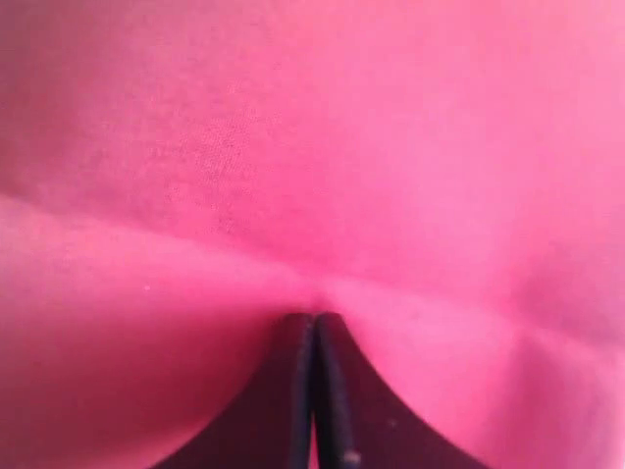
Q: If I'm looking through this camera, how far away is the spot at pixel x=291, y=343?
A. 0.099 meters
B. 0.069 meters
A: A
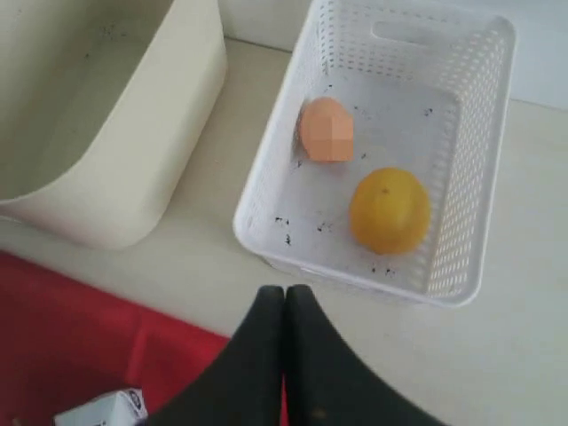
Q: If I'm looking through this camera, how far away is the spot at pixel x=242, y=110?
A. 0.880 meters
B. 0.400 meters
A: B
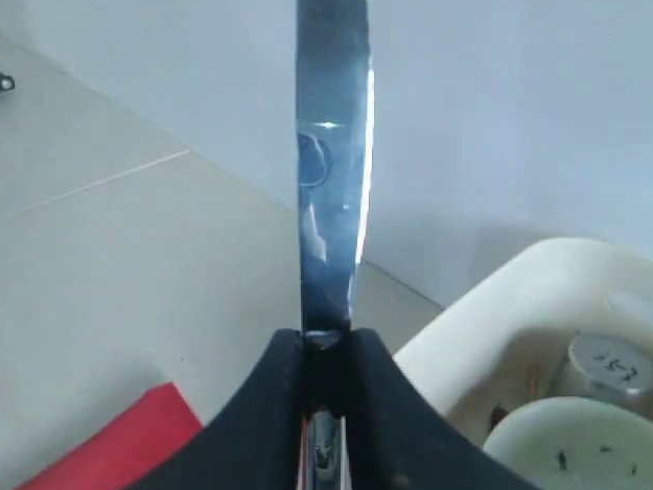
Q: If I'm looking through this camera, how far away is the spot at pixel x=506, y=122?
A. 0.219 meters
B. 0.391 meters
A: B
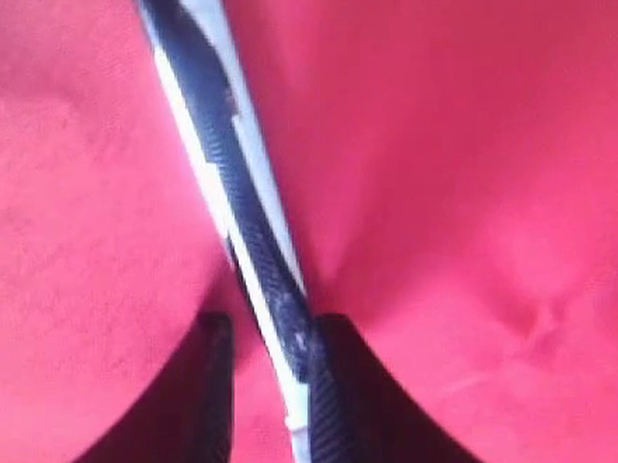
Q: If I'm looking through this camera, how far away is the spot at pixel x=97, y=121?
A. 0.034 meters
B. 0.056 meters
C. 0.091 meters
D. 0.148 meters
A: C
